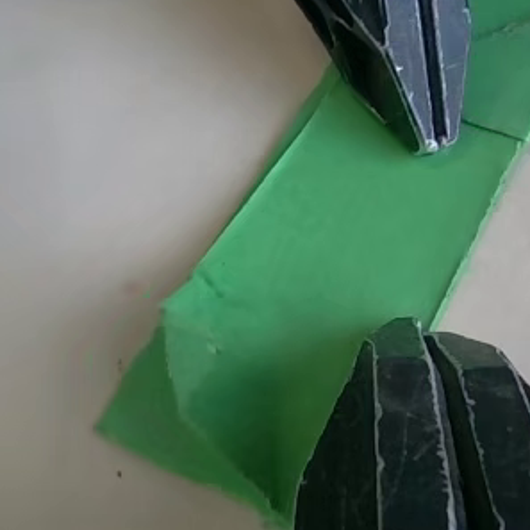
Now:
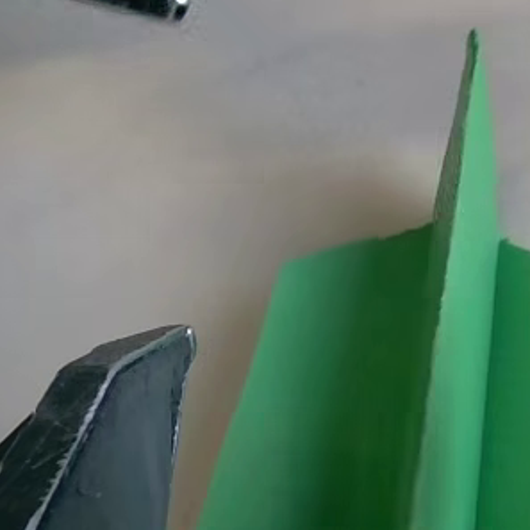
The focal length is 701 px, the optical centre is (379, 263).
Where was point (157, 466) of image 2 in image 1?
on the gripper
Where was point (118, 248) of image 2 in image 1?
out of view
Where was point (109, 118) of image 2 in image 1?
out of view
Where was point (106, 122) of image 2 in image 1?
out of view
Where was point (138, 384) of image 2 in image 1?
on the gripper
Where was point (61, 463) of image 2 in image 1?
on the gripper
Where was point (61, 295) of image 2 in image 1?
out of view
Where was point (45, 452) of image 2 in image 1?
on the gripper
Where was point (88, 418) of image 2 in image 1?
on the gripper
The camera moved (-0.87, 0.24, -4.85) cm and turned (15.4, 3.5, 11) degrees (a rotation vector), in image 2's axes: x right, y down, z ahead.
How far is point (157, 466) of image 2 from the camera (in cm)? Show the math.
Match in image 1: it moves with the camera, so can't triangulate
Estimated depth: about 8.6 cm
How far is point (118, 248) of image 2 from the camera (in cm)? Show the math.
Match in image 1: out of view, so can't triangulate
Estimated depth: about 18.9 cm
